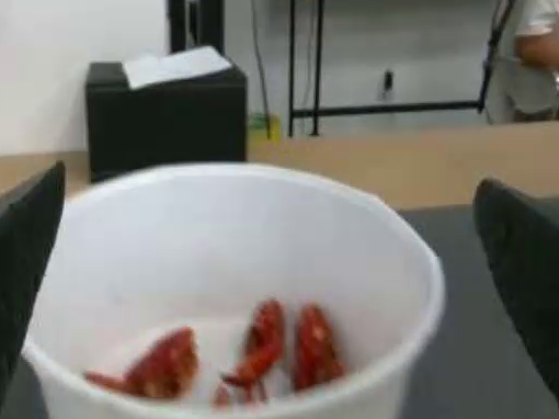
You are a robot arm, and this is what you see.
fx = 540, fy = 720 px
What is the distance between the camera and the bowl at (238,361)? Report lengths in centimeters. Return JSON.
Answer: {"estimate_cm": 35.7}
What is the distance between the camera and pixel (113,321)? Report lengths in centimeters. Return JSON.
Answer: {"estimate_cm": 36.2}
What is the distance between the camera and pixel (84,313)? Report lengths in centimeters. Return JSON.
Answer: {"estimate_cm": 34.3}
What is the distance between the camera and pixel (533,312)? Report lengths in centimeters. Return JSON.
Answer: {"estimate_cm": 11.4}
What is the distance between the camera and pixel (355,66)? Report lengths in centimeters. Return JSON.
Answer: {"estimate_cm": 320.2}
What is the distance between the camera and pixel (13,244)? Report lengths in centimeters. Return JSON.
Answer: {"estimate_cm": 9.9}
